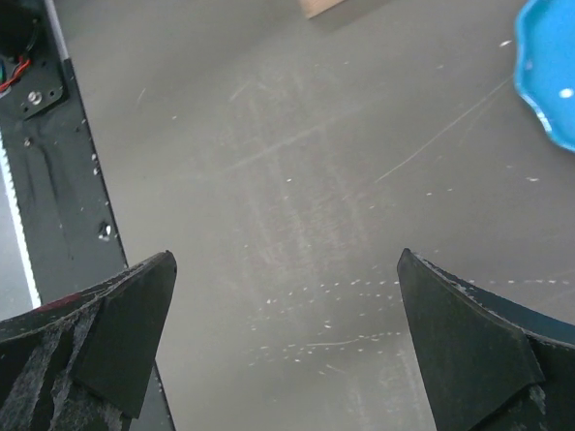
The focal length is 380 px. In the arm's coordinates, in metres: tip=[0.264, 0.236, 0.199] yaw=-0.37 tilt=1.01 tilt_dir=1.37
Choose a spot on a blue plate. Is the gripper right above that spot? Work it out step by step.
Blue plate: at (567, 62)
Where the gripper would land: (343, 257)
Offset right in the picture ≈ 0.174 m
Offset up in the picture ≈ 0.147 m
Picture right, in the arm's axes = (cos(yaw), sin(yaw)) = (cos(-0.37), sin(-0.37)) = (0.932, -0.362)
Picture up, in the arm's axes = (-sin(yaw), cos(yaw)) = (0.362, 0.932)
Move = offset right × picture right + offset up × picture up = 0.174 × (0.932, -0.362) + 0.147 × (0.362, 0.932) = (0.215, 0.074) m
Goal = tip + move = (0.264, 0.236) + (0.215, 0.074) = (0.479, 0.310) m
Distance to move = √(0.215² + 0.074²) = 0.227 m
Lined up (within 0.02 m)? 0.227 ≥ 0.02, so no
